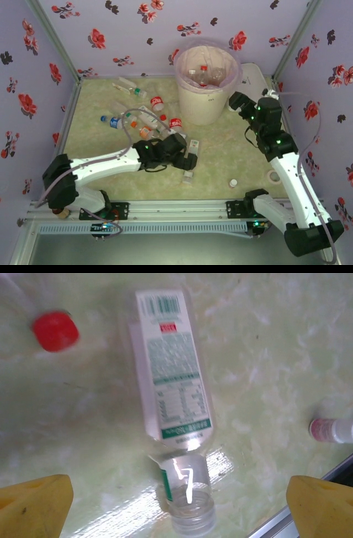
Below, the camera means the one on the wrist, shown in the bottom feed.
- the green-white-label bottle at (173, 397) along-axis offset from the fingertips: 3 in
